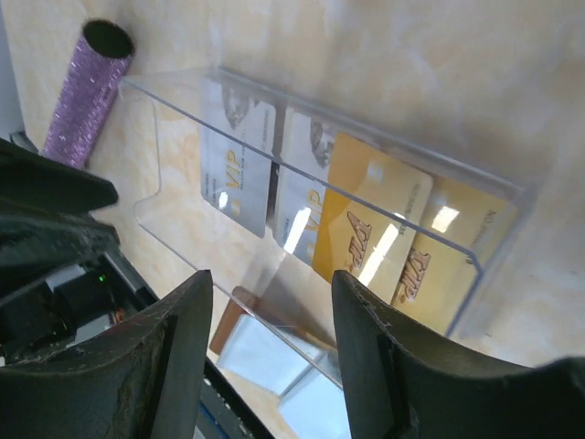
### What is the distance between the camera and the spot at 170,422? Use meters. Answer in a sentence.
The photo places the spot at 170,422 at a depth of 0.090 m.

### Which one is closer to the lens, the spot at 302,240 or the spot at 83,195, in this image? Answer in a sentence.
In the depth comparison of the spot at 302,240 and the spot at 83,195, the closer one is the spot at 83,195.

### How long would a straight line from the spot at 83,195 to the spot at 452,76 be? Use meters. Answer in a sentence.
The distance of the spot at 83,195 from the spot at 452,76 is about 0.178 m.

